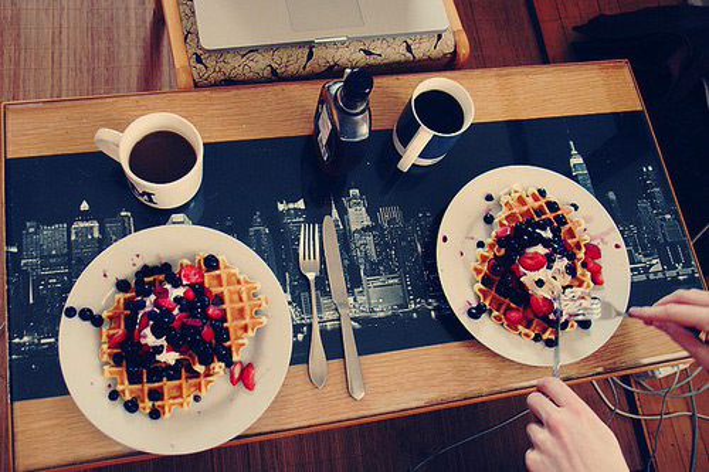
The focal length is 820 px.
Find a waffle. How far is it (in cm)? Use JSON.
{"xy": [189, 360], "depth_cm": 90.4}
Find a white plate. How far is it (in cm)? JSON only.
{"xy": [221, 396], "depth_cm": 90.9}
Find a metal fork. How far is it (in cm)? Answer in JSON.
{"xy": [311, 274], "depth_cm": 98.1}
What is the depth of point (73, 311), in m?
0.895
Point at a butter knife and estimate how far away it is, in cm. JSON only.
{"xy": [342, 308], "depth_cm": 97.4}
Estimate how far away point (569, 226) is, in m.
1.005
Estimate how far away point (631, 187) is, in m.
1.087
